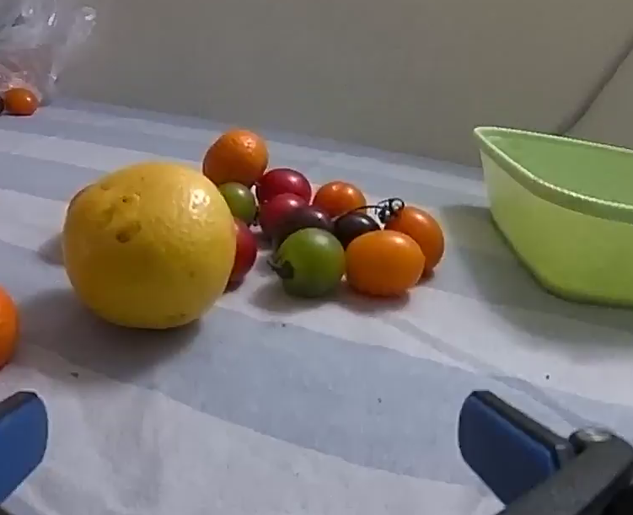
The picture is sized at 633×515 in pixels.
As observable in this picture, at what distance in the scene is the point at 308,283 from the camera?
0.850 ft

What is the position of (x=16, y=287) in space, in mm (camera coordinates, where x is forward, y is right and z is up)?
(246, -127, -13)

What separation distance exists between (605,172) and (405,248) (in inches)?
8.93

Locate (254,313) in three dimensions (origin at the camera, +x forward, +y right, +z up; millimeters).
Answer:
(250, -25, -22)

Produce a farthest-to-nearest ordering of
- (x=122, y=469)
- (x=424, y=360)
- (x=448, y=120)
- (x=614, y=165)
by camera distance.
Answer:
1. (x=448, y=120)
2. (x=614, y=165)
3. (x=424, y=360)
4. (x=122, y=469)

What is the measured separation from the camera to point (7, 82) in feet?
1.80

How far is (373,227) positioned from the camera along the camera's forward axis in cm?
29.2

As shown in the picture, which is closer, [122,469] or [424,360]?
[122,469]

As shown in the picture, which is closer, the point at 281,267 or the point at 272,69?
the point at 281,267

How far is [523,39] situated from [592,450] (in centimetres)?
50.8

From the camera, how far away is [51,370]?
0.652ft

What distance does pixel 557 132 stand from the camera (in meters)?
0.54

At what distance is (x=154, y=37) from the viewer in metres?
0.60

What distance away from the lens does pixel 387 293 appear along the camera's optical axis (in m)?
0.27

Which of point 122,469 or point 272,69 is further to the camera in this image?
point 272,69

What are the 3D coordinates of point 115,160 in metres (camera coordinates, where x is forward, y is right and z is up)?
(0.425, -0.142, 0.069)

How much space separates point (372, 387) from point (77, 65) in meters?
0.57

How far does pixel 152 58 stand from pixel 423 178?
321 millimetres

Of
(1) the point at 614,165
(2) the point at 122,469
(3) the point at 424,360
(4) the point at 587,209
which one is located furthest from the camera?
(1) the point at 614,165

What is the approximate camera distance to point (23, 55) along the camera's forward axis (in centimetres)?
56.0

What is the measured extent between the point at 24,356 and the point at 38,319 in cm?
2.7

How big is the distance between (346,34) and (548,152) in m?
0.24

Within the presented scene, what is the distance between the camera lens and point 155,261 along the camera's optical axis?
200mm
